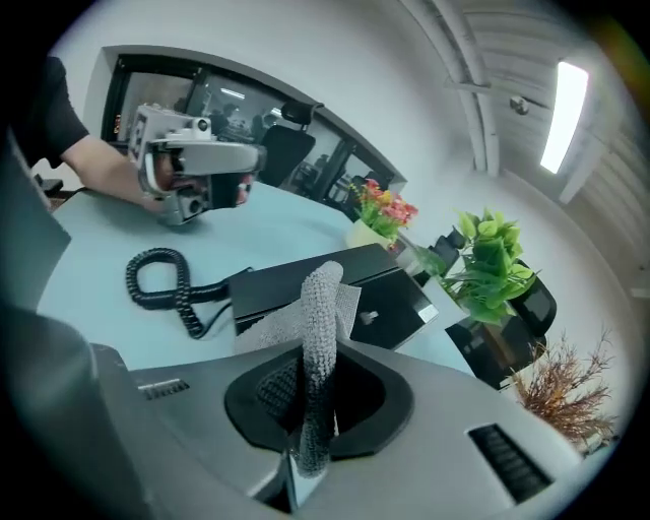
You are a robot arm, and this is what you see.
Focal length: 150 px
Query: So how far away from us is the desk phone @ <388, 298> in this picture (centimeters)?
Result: Its depth is about 16.4 cm.
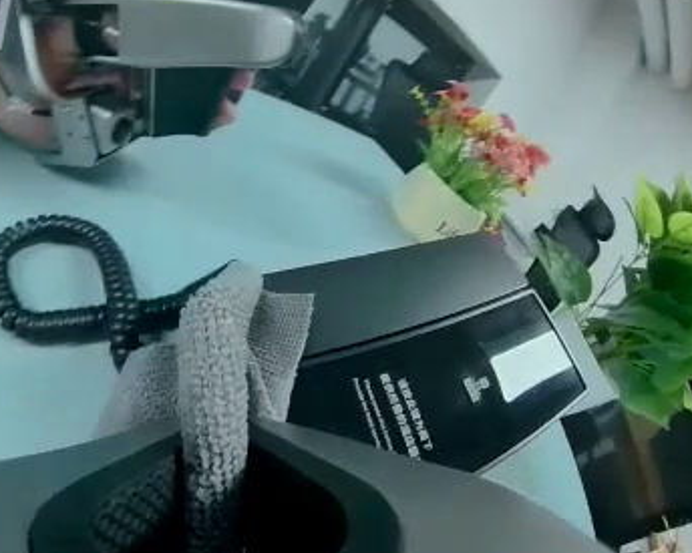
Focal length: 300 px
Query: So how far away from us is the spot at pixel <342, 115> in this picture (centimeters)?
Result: Its depth is about 233.9 cm.
